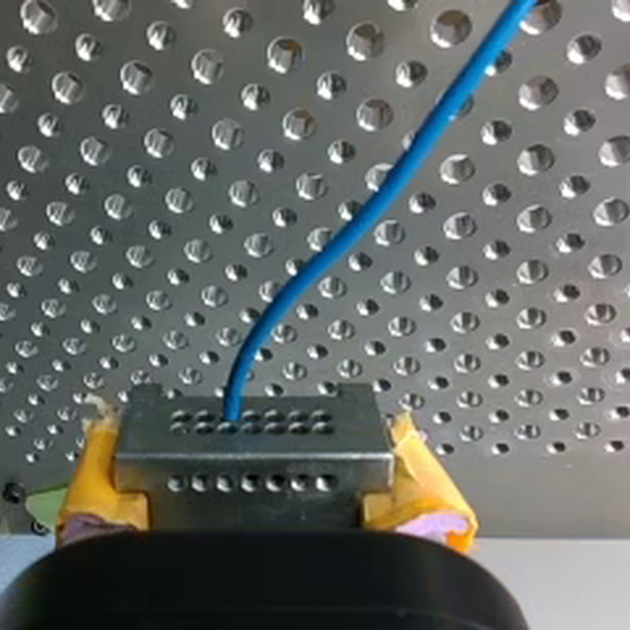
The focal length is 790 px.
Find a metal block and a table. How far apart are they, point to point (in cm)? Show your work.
Metal block: at (255, 444), depth ≈ 11.4 cm
Table: at (597, 326), depth ≈ 25.6 cm
Gap across the image ≈ 11.5 cm
Depth gap = 25.6 − 11.4 = 14.2 cm
Distance = √(gap across the image² + depth gap²) = √(11.5² + 14.2²) = 18.3 cm
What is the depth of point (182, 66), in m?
0.21
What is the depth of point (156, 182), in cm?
23.8
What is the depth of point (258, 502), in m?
0.12
